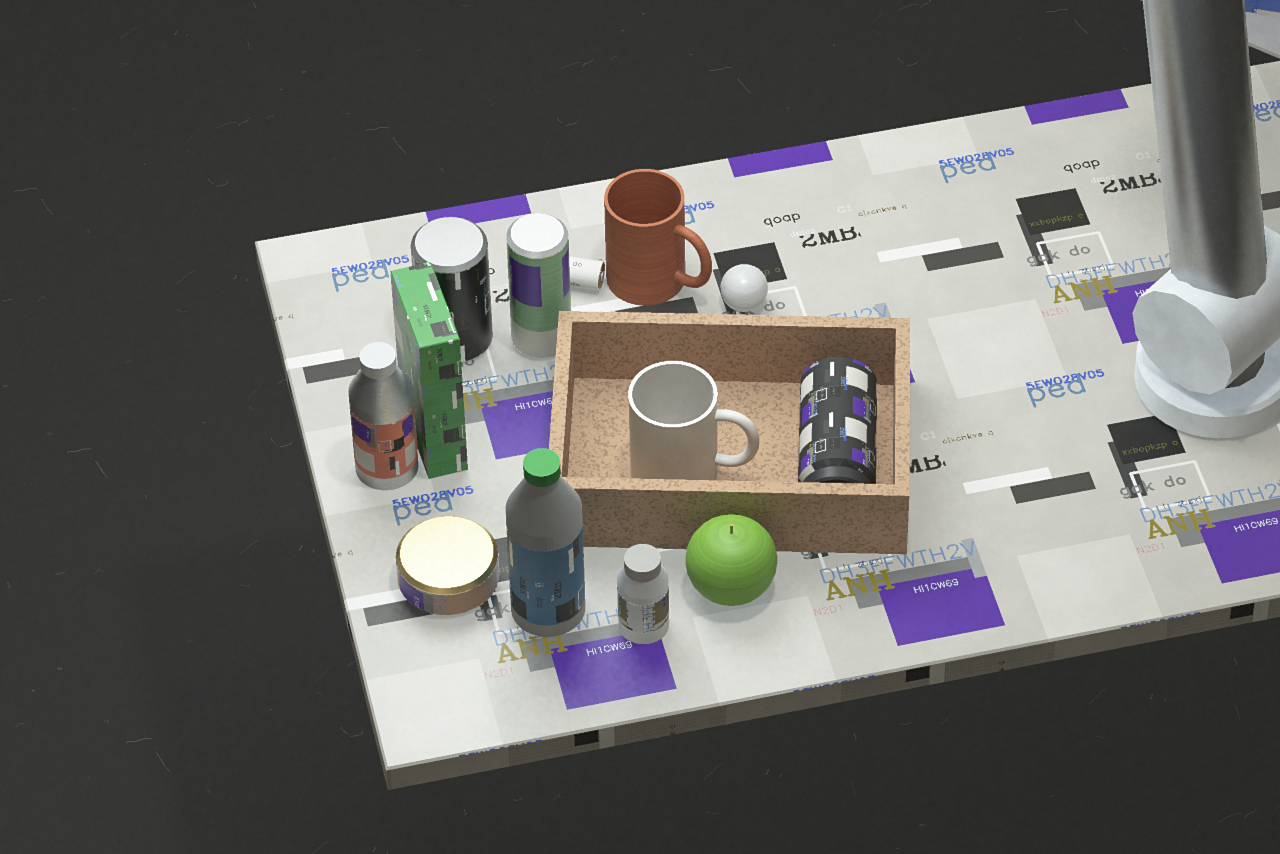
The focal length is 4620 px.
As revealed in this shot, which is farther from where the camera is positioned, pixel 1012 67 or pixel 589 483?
pixel 1012 67

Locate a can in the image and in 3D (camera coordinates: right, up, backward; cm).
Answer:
(460, 277), at (-15.3, 12.7, -393.2)

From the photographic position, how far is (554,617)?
379.4cm

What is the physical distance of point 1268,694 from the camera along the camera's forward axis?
14.913ft

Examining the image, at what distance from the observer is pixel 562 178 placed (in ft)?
16.51

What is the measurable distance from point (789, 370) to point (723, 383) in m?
0.06

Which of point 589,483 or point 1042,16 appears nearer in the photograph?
point 589,483

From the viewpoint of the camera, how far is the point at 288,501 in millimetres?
4730

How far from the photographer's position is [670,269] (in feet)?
13.24

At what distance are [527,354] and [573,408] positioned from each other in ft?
0.24

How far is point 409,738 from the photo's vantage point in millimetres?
3744

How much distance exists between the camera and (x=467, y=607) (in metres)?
3.82

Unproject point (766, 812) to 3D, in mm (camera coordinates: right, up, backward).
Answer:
(122, -372, -4458)

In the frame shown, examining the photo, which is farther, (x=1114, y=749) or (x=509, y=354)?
(x=1114, y=749)

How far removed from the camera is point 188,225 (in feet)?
16.38

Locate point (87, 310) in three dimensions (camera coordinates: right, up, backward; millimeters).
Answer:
(-587, 124, -4912)

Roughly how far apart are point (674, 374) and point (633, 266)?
0.17m

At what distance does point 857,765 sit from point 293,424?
0.73 meters
